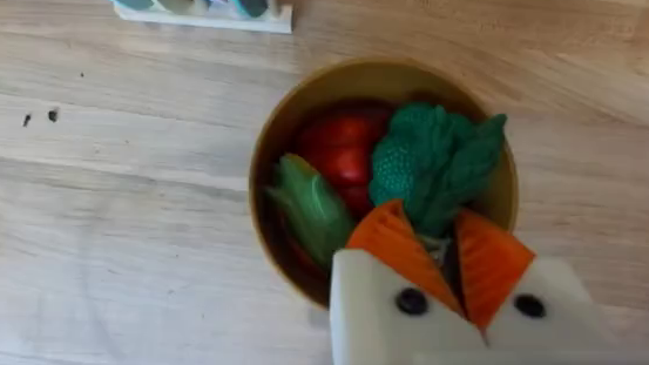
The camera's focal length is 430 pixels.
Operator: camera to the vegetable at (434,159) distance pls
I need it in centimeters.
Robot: 19.1
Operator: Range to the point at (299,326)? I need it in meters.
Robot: 0.306
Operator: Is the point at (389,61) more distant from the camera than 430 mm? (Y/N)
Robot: N.
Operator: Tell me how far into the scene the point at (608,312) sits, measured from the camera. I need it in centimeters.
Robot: 31.3
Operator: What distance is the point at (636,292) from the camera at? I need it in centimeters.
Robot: 31.5
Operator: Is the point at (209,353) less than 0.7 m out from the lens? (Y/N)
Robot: Y.
